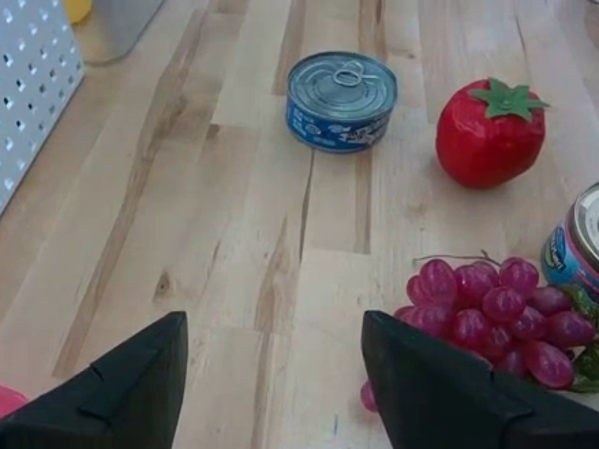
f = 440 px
**Question:** I'm curious how wide the blue-labelled tin can @ 340,82 is. Tell me briefly.
**Answer:** Approximately 7.7 cm.

**Question:** Between the red tomato @ 493,118 and the blue-labelled tin can @ 340,82, what's the distance? Tell me briefly.
**Answer:** roughly 10.7 cm

**Question:** Compute the depth of the blue-labelled tin can @ 340,82 in camera coordinates. Tell me briefly.
**Answer:** 32.5 cm or so.

